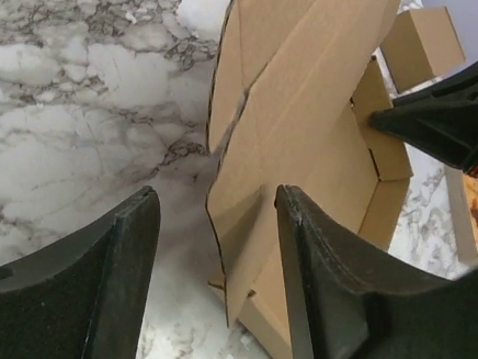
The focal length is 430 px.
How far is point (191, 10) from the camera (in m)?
0.32
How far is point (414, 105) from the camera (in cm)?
33.6
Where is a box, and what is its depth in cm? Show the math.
Location: (428, 26)
Edges: (407, 11), (432, 74)
Size in pixels = √((432 - 407)² + (74 - 11)²) = 68 px
Real size ≈ 8.4 cm
Depth = focal length × real size / size in pixels = 430 × 8.4 / 68 = 53.1 cm
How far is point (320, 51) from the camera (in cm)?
17.2
